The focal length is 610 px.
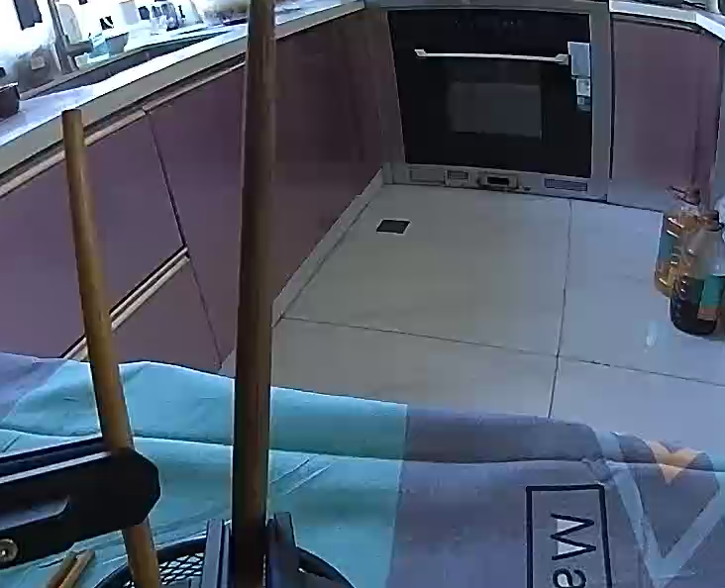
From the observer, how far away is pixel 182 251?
3.872ft

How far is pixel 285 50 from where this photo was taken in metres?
1.576

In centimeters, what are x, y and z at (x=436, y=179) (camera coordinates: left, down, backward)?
(-30.2, -45.7, -239.4)

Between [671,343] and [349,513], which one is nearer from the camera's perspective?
[349,513]

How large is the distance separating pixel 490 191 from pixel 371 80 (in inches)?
24.18

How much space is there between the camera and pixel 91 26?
1474 millimetres

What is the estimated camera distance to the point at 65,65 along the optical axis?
4.531ft

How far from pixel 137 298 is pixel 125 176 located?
22.4 centimetres

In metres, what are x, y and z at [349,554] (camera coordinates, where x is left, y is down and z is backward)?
(0.003, 0.113, -0.249)

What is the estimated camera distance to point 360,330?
64.42 inches

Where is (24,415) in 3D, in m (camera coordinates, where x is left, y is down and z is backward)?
(0.210, 0.072, -0.331)

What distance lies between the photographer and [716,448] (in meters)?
1.173

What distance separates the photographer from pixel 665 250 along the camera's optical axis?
1637 millimetres

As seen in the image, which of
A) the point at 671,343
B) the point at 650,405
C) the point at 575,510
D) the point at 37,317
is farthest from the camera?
the point at 671,343

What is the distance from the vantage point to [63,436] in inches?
12.41

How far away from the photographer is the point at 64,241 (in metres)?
0.873

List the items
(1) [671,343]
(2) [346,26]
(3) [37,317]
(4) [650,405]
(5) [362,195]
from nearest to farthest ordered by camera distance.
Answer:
(3) [37,317] < (4) [650,405] < (1) [671,343] < (2) [346,26] < (5) [362,195]

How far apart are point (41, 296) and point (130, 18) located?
1.259 meters

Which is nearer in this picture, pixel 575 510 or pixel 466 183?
pixel 575 510

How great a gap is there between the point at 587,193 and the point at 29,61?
1909 mm

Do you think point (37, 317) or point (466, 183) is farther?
point (466, 183)

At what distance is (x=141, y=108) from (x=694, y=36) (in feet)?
5.895

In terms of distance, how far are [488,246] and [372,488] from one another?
68.89 inches
